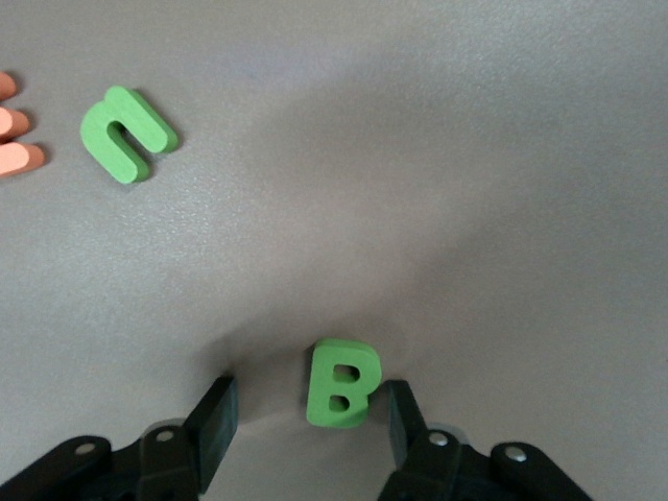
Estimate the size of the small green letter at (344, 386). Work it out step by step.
Actual span ≈ 3.2 cm
Edges: (340, 427), (350, 340)
Apparent span = √((350 − 340)² + (427 − 340)²) = 88 px
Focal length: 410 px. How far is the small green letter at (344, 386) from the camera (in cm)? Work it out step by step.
Distance from the camera = focal length × actual span ÷ apparent span = 410 × 3.2 ÷ 88 = 14.9 cm
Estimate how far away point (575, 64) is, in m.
0.129
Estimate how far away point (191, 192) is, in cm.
13.7
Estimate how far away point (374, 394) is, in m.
0.152
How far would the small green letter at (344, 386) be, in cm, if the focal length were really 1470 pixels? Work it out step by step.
Distance from the camera = focal length × actual span ÷ apparent span = 1470 × 3.2 ÷ 88 = 53.5 cm
